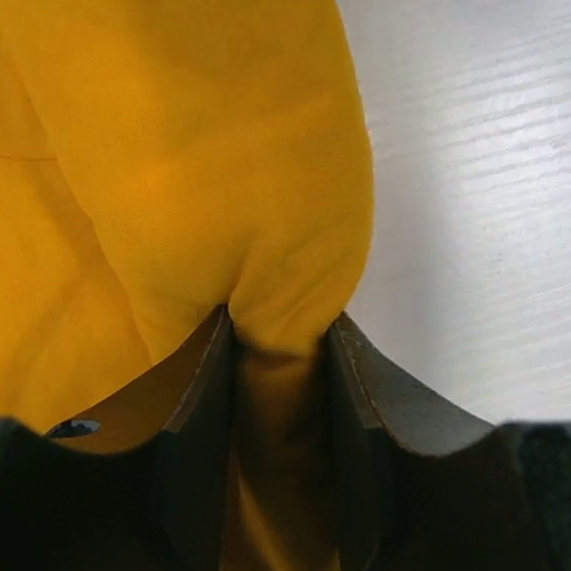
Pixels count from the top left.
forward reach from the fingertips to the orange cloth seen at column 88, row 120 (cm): 3
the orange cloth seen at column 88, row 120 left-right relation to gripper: left
